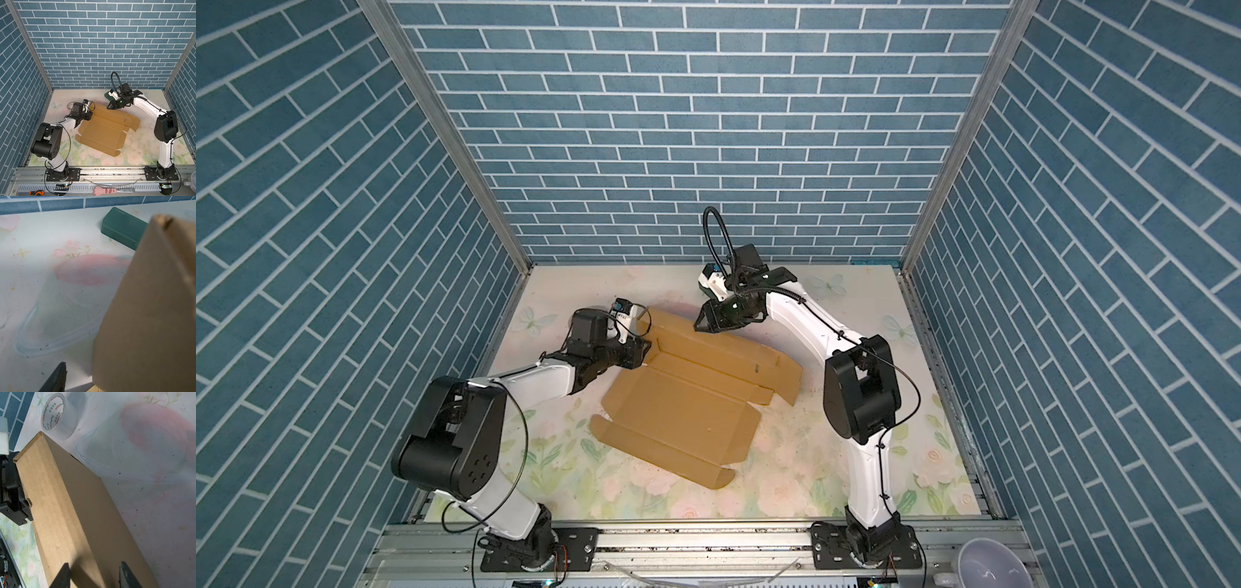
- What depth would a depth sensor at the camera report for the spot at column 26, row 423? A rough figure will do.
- 18 inches
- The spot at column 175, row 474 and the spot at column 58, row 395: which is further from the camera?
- the spot at column 58, row 395
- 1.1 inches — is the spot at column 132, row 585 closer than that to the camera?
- no
